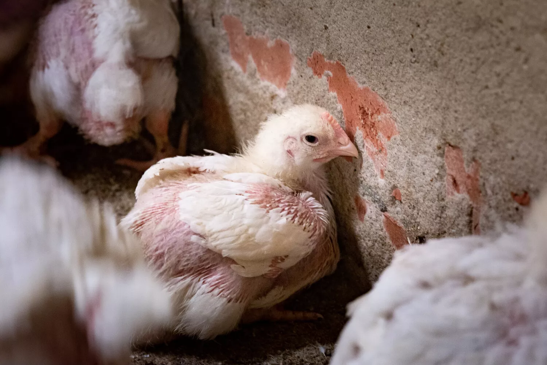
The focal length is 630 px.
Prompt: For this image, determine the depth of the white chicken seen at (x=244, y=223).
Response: about 61.6 cm

